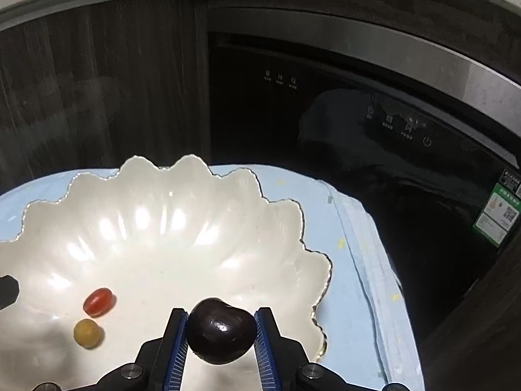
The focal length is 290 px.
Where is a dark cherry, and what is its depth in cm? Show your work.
Pixel: (220, 330)
Endpoints: (188, 319), (250, 347)
Size in pixels = √((250 - 188)² + (347 - 319)²) = 68 px
True size ≈ 2.7 cm
Depth = focal length × true size / size in pixels = 290 × 2.7 / 68 = 11.5 cm
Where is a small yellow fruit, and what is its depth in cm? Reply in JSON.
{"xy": [87, 333], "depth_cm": 20.3}
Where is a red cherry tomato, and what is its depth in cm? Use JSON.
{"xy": [98, 301], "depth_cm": 22.7}
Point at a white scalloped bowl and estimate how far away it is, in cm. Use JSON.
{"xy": [169, 234], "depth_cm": 29.1}
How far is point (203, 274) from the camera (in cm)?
26.3
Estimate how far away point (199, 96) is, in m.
0.590
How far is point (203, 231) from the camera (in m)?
0.281
